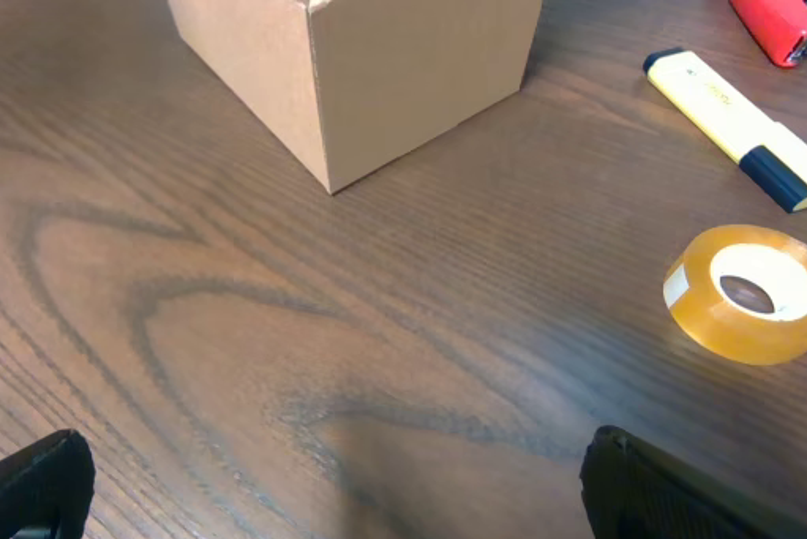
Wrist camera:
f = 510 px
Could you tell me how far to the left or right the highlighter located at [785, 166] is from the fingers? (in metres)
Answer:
right 0.207 m
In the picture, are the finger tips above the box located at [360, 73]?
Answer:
nope
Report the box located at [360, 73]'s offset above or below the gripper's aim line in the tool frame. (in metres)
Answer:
up 0.062 m
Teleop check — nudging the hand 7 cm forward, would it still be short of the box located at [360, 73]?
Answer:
yep
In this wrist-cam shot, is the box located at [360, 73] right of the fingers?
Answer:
yep
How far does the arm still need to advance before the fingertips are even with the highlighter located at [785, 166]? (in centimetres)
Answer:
16.2 cm
